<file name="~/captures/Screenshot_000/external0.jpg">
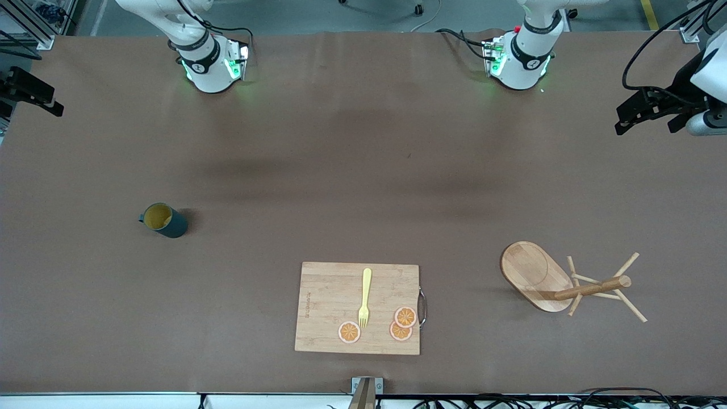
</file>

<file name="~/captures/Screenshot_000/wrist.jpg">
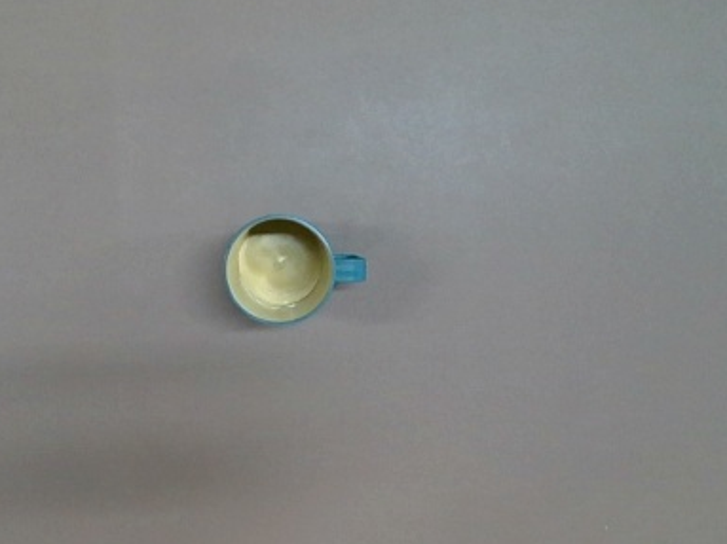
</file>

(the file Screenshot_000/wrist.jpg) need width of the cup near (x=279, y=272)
approximately 9.0 cm
